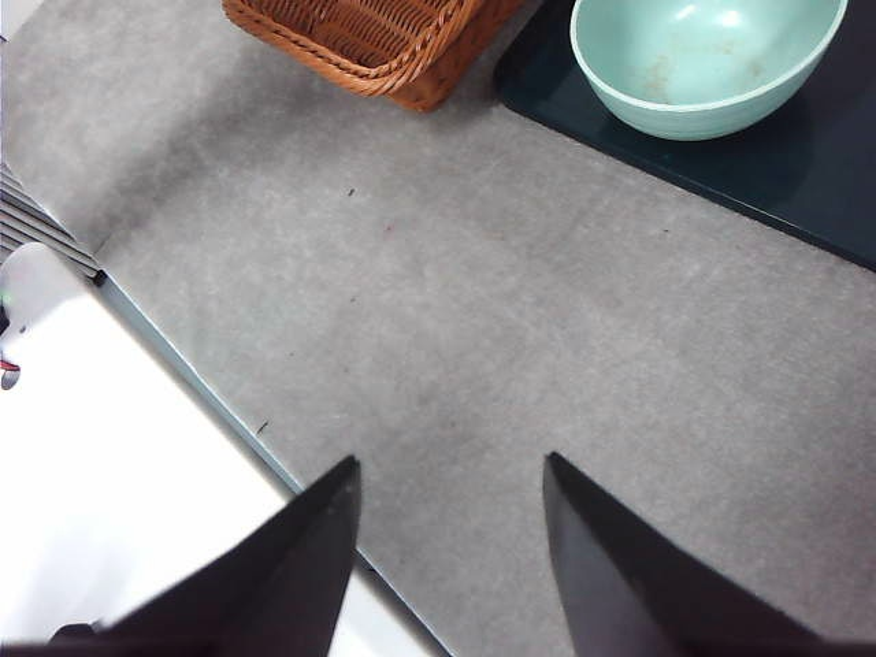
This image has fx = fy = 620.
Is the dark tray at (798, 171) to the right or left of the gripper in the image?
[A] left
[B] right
B
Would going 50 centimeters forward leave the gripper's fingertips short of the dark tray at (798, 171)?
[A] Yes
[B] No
B
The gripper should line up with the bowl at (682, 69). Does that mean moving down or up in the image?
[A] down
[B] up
B
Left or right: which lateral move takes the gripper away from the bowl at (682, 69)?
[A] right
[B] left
B
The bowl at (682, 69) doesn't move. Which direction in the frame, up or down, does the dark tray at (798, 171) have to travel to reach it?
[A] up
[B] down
A
